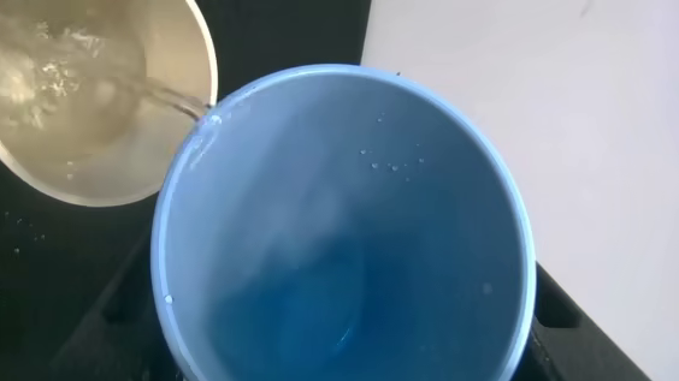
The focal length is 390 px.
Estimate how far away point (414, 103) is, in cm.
8.5
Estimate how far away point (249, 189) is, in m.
0.106
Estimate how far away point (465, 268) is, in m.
0.093
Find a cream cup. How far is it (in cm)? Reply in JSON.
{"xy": [70, 96], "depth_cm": 17.4}
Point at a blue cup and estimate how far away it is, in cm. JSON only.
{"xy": [341, 246], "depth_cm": 12.7}
